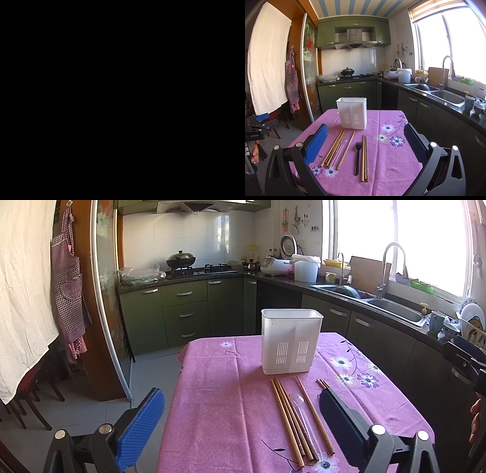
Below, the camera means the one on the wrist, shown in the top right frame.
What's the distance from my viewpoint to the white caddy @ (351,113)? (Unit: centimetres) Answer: 44.0 cm
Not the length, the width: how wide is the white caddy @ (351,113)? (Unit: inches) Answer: 5.6 in
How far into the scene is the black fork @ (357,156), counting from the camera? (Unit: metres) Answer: 0.301 m
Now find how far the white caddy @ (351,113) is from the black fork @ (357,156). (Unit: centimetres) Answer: 20.7 cm
